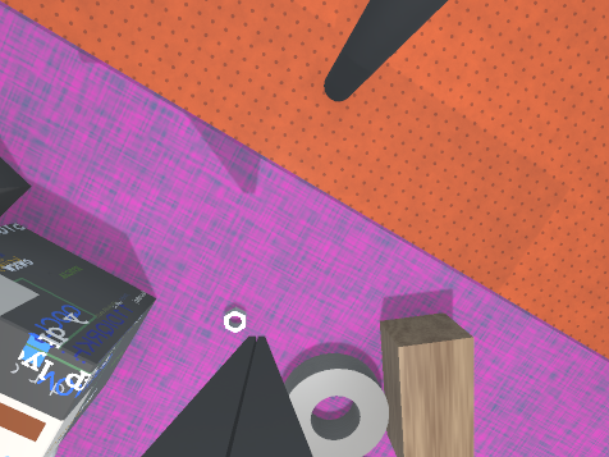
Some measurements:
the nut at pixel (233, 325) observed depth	21.8 cm
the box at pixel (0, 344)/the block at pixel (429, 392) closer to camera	the box
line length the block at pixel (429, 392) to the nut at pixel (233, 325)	12.3 cm
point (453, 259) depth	119.1 cm
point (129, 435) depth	22.8 cm
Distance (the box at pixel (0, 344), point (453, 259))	122.8 cm
